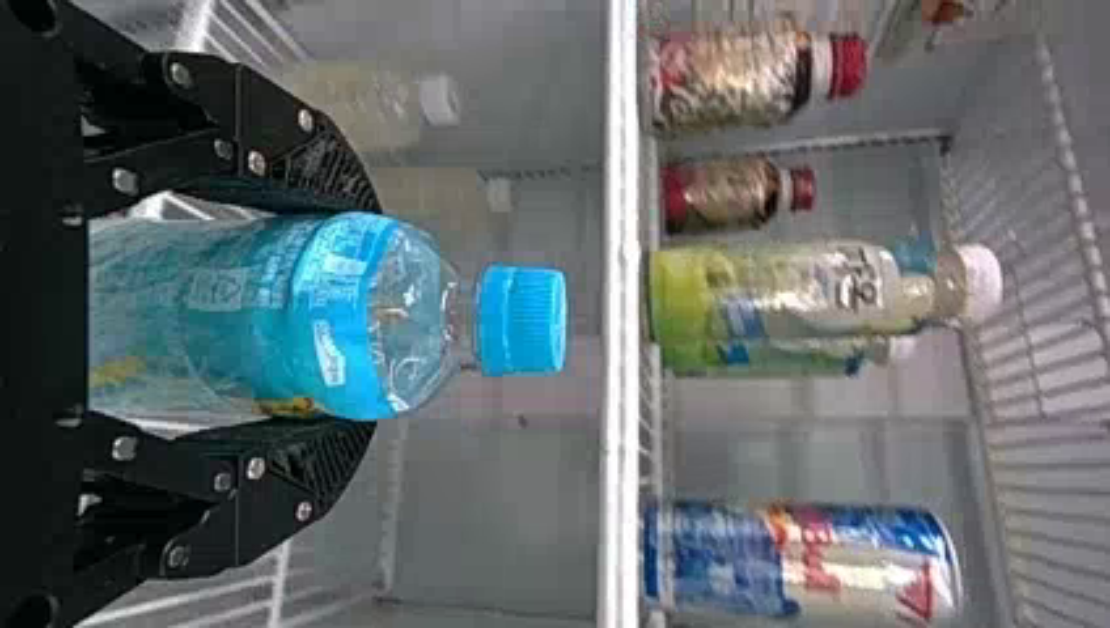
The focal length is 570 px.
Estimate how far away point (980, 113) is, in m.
0.497
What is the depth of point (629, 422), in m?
0.241
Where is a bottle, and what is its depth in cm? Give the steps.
Pixel: (729, 192)
Edge pixels: (736, 161), (739, 229)
Size in the image = √((739 - 736)² + (229 - 161)²) = 68 px
Physical size ≈ 5.7 cm
Depth = focal length · physical size / size in the image = 570 · 5.7 / 68 = 47.8 cm
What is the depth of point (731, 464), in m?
0.553
